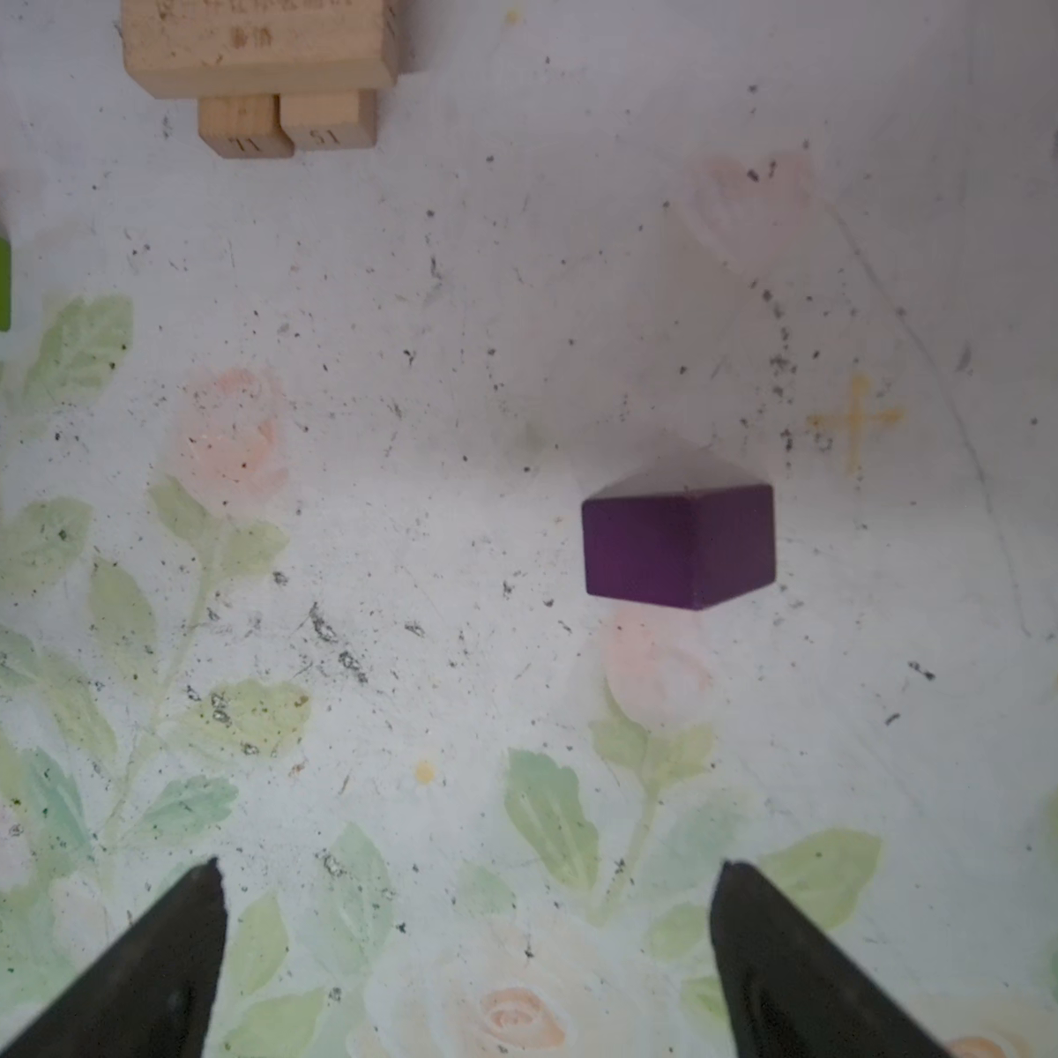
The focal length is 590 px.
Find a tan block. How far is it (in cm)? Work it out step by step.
Position in the image: (200, 49)
Edge pixels: (123, 49), (398, 49)
Size in the image = 398 − 123 = 275 px
Physical size ≈ 7.7 cm
Distance = focal length × physical size / size in the image = 590 × 7.7 / 275 = 16.5 cm
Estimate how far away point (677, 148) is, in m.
0.172
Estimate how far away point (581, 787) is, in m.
0.203
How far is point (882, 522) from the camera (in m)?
0.177
